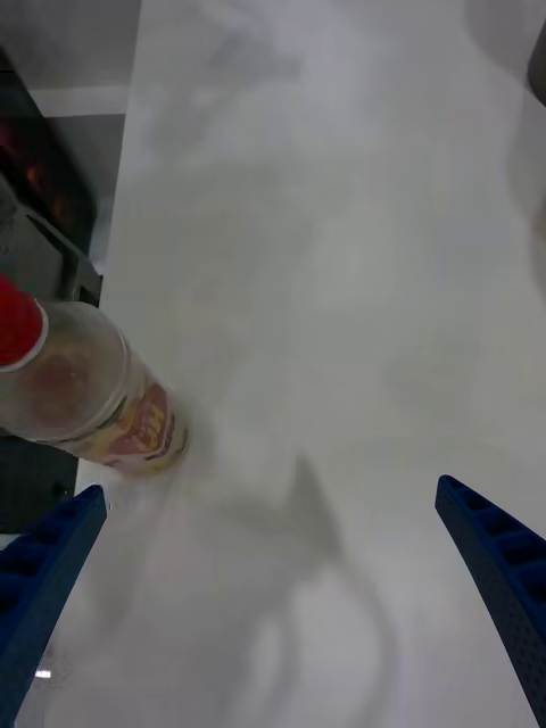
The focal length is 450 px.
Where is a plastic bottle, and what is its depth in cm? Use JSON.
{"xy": [85, 398], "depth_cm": 19.0}
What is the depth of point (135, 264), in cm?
39.0
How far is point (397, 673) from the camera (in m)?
0.283
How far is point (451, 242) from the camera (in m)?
0.395
